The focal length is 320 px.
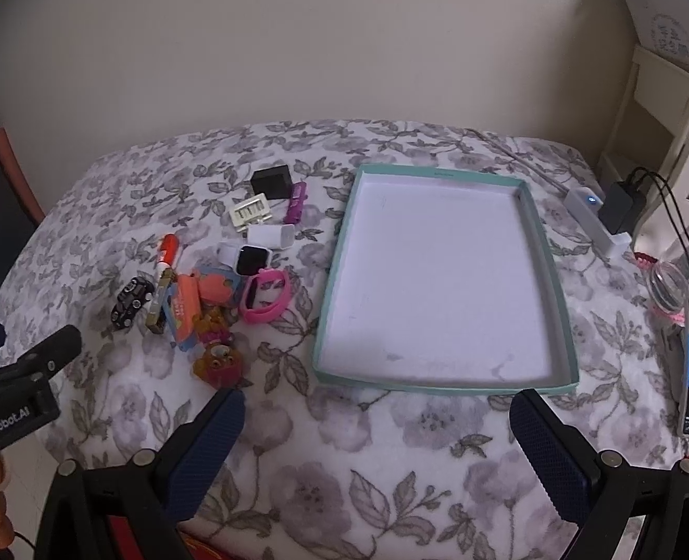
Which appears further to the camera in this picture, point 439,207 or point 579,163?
point 579,163

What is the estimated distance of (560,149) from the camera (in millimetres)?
486

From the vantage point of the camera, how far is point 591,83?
1.296 feet

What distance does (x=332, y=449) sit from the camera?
23.4cm

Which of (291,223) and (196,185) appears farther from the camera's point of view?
(196,185)

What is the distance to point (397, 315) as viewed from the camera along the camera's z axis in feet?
0.99

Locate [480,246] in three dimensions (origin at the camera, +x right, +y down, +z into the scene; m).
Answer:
(0.157, -0.041, 0.348)

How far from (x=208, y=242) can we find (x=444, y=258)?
0.30 metres

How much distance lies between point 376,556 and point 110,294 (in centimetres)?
44.6

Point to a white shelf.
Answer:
(681,111)

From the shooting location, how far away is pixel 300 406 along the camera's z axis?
26.0 centimetres

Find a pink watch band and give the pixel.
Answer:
(264, 300)

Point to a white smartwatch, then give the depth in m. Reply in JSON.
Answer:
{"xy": [246, 256], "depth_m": 0.328}

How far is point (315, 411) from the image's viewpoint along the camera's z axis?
256 millimetres

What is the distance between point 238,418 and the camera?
0.328 feet

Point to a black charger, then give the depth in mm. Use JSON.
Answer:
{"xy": [618, 204], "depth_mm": 284}

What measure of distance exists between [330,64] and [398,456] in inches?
24.90

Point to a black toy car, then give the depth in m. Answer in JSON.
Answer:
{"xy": [132, 296], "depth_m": 0.332}

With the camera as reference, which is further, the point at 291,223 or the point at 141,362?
the point at 291,223

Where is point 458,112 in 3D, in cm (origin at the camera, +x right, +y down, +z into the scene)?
(21.4, -33.2, 53.8)

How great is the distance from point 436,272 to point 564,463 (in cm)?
27.8

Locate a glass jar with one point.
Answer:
(668, 283)

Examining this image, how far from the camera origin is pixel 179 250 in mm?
401
